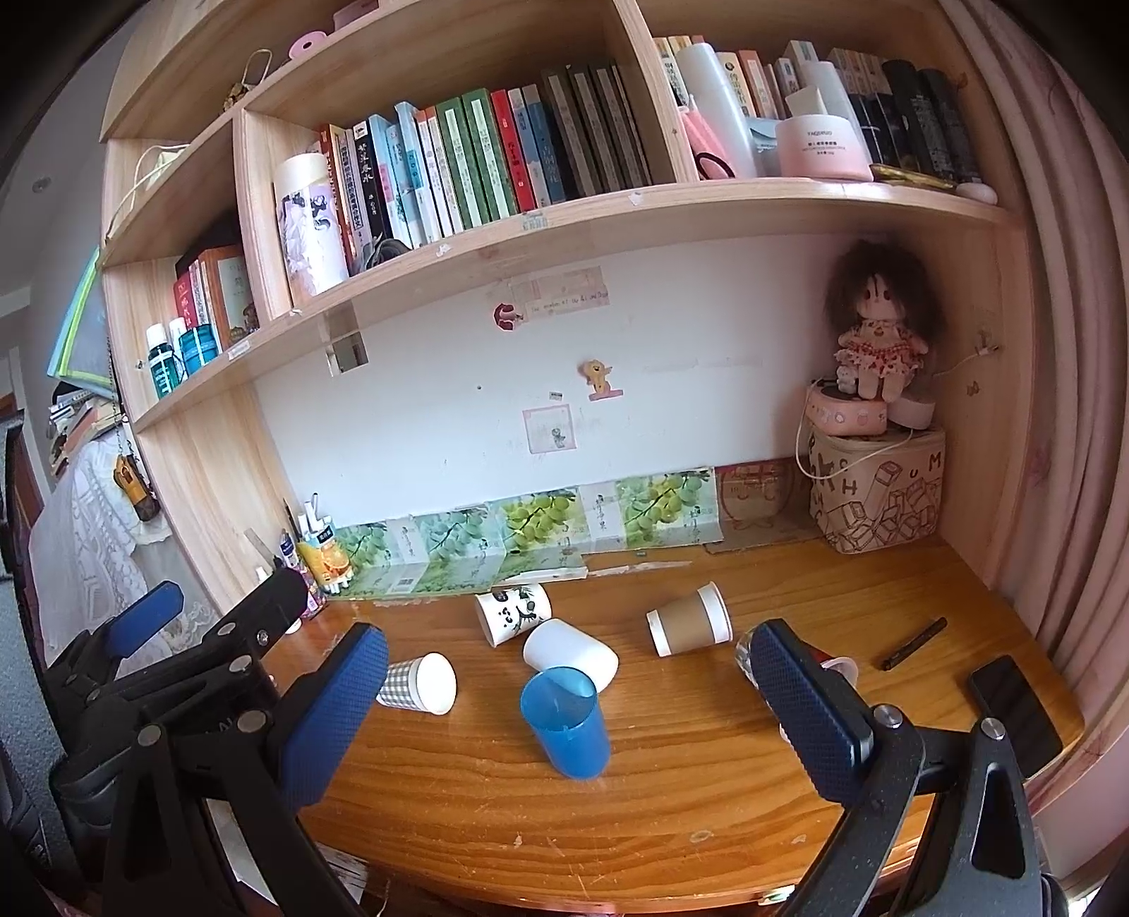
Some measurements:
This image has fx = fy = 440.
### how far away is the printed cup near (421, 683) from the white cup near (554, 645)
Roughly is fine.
About 152mm.

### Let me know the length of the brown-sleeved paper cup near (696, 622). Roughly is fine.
83mm or so.

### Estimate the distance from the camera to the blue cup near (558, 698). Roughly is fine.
I'd estimate 340mm.

